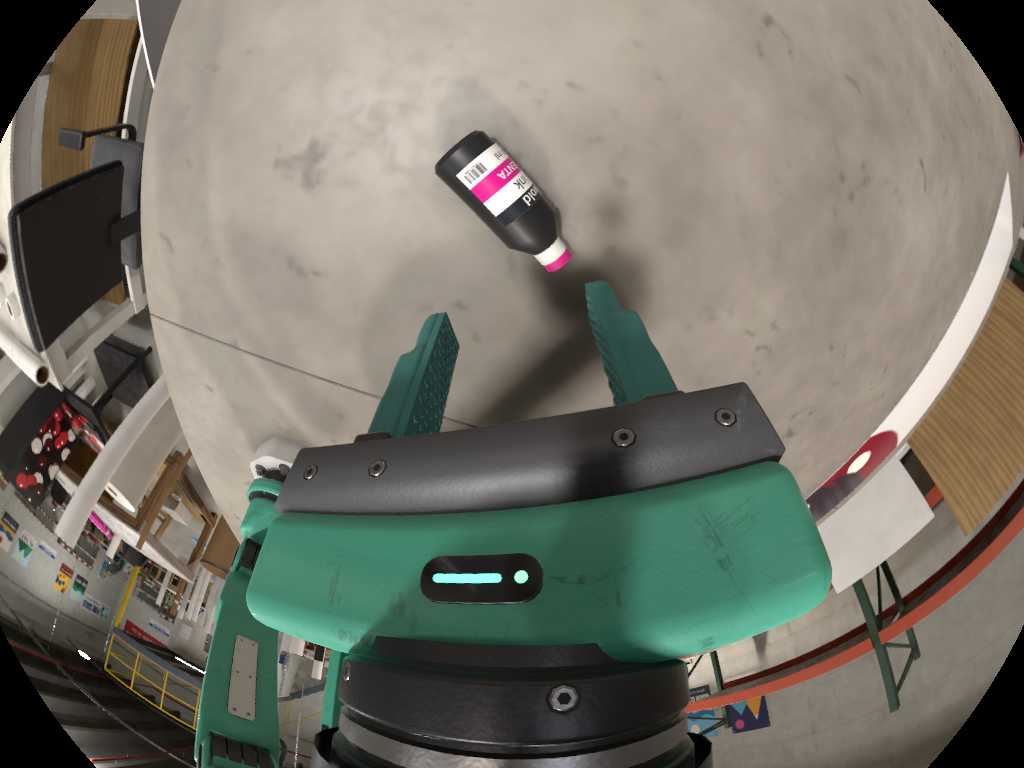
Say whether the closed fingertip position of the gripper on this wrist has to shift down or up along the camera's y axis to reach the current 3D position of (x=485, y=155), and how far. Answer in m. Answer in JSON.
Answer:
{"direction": "up", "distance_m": 0.148}

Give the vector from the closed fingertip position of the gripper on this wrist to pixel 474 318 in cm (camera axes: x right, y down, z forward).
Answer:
(-4.5, -4.2, 22.4)

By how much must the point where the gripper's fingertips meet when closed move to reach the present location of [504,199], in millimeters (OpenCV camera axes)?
(-9, -117, 95)

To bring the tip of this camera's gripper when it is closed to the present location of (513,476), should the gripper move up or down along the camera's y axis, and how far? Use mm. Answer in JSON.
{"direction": "down", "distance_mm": 47}

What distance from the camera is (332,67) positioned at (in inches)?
7.51

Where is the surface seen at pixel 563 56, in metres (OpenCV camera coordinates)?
(0.046, -0.294, 0.203)

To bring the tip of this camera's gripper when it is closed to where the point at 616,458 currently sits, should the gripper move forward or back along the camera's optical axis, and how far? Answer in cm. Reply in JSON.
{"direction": "back", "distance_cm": 9.3}

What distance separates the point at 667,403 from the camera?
0.06 meters

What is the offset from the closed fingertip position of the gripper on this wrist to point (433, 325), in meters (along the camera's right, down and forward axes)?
(-0.036, 0.006, -0.010)

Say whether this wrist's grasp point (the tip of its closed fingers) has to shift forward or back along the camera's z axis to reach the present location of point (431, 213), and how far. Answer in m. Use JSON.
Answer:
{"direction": "forward", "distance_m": 0.149}

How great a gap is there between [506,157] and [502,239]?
7.3 cm

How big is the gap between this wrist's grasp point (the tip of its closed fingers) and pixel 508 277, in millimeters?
211

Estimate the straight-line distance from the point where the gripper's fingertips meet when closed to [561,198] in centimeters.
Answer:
21.2

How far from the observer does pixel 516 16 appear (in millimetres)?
176

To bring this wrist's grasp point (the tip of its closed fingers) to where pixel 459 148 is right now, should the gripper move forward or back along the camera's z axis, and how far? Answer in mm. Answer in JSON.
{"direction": "forward", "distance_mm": 68}

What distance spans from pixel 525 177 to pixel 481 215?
0.05 metres

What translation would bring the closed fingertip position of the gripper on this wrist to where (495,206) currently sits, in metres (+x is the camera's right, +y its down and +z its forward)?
(-0.016, -0.112, 0.100)

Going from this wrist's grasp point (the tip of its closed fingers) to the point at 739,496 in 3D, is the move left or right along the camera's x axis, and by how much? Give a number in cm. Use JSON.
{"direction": "right", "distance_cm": 3.3}

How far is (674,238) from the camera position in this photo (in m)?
0.32

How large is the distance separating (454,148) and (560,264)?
5.46 inches
